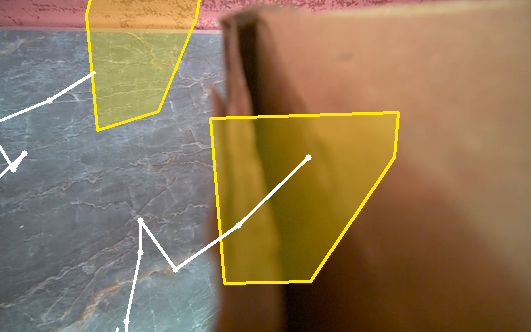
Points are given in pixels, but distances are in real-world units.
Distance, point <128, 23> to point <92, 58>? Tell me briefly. Best guess: 7.6 cm.
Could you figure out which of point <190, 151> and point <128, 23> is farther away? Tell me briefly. Point <128, 23> is further away.
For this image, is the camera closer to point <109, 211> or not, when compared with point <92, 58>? Yes.
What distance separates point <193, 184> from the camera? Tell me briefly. I'd estimate 17.8 cm.
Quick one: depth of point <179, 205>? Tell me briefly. It's 17.2 cm away.
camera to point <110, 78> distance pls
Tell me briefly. 21.2 cm or so.
